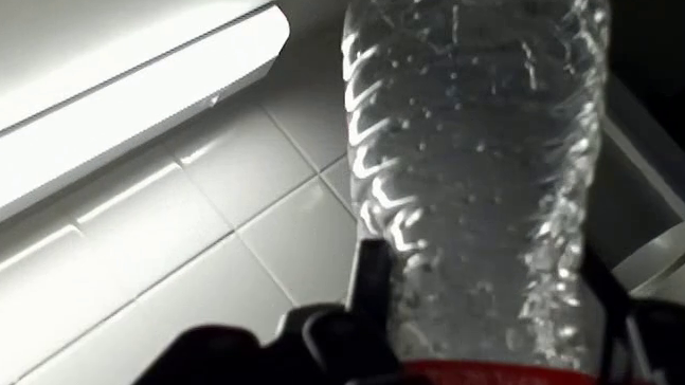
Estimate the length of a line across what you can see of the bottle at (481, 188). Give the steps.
Physical size: about 4.6 cm
Opposite edges: (350, 191), (591, 186)
Apparent size = sqrt((591 - 350)^2 + (191 - 186)^2) = 241 px
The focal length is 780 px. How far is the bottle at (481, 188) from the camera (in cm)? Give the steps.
Depth = focal length * physical size / apparent size = 780 * 4.6 / 241 = 14.9 cm
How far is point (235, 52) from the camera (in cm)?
77.3
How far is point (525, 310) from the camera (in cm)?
13.4
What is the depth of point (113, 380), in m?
0.655
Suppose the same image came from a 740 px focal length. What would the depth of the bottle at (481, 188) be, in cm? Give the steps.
Depth = focal length * physical size / apparent size = 740 * 4.6 / 241 = 14.1 cm
